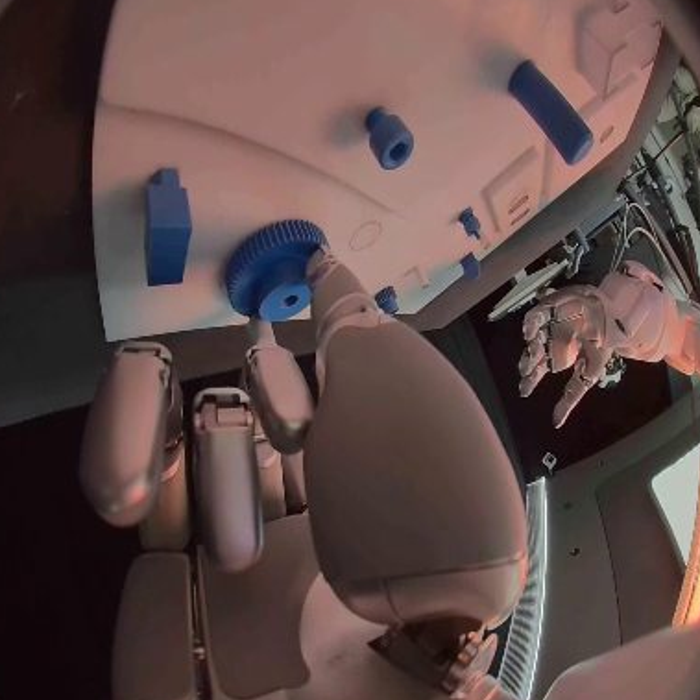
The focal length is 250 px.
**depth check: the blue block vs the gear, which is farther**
the gear

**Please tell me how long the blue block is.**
30 mm

